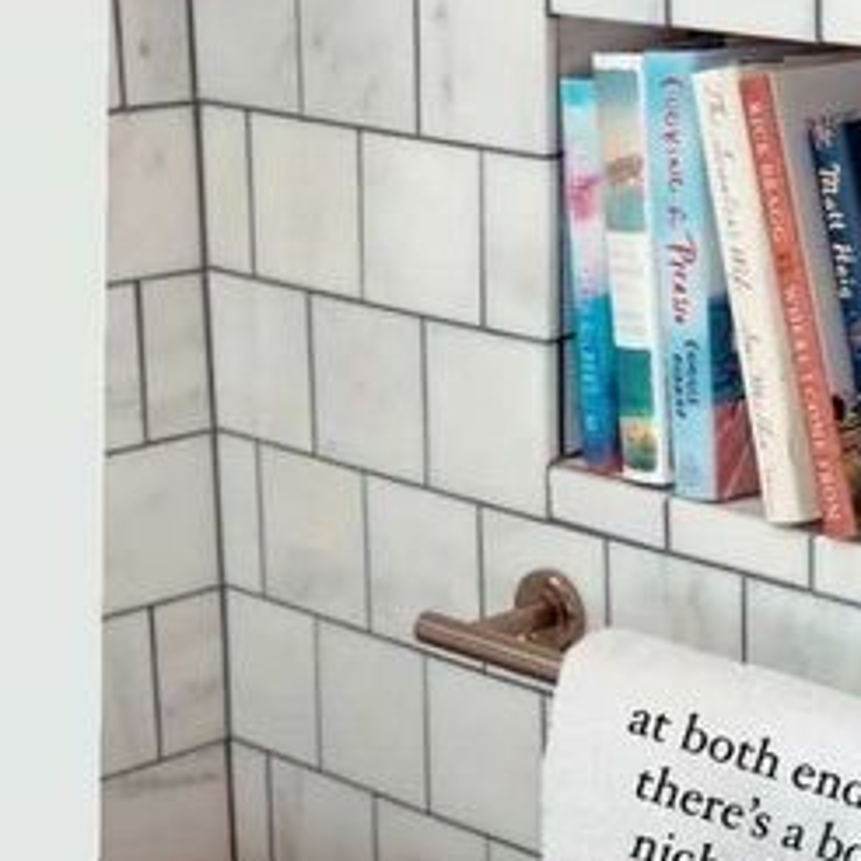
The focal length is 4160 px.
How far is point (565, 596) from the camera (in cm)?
224.9
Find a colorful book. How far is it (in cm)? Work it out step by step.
Location: (810, 250)
Endpoints: (824, 61), (827, 530)
Span in the image = √((827 - 824)² + (530 - 61)²) = 469 px
Actual span ≈ 23.1 cm
Depth = focal length · actual span / span in the image = 4160 · 23.1 / 469 = 204.9 cm
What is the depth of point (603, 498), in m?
2.212
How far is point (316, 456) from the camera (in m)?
2.404
